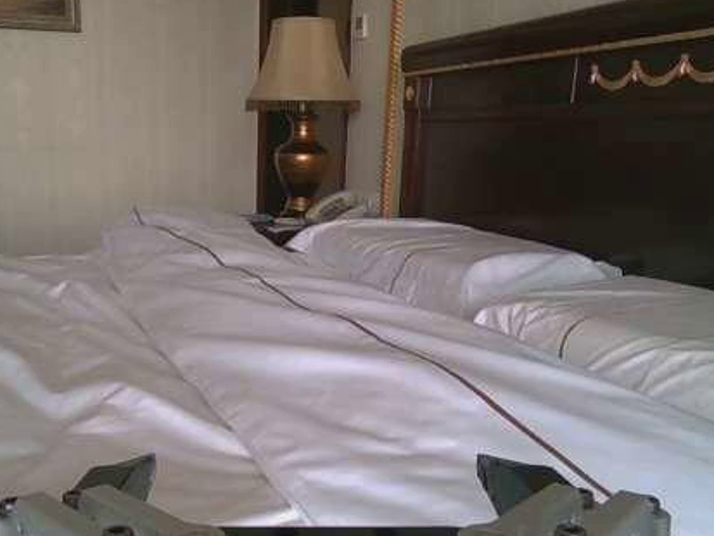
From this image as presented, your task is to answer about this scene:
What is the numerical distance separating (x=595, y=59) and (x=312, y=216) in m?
1.094

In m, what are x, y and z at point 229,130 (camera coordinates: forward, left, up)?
(3.734, 0.708, 0.754)

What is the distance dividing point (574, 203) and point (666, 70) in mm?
337

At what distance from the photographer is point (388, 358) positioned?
0.627 metres

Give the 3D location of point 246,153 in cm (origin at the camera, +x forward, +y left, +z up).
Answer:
(380.3, 62.4, 64.1)

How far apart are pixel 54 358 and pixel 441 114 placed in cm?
147.3

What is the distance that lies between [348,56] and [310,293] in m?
2.050

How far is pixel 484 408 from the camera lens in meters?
0.551

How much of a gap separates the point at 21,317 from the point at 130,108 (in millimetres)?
2707

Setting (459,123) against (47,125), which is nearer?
(459,123)

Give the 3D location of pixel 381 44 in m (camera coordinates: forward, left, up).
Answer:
(2.463, -0.079, 0.787)

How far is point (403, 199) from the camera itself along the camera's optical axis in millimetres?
2225

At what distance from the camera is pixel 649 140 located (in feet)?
4.612

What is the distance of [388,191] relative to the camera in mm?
2406

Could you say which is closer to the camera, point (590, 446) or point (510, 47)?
point (590, 446)

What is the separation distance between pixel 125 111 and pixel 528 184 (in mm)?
2471

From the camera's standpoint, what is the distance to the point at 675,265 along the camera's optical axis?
4.470 ft

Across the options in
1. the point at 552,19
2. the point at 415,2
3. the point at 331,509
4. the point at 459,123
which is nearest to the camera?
the point at 331,509

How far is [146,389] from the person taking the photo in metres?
0.741

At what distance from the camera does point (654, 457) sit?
493mm

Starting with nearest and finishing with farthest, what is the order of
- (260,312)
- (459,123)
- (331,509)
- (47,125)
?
1. (331,509)
2. (260,312)
3. (459,123)
4. (47,125)

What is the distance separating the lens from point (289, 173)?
2.560 meters

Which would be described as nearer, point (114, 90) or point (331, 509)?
point (331, 509)
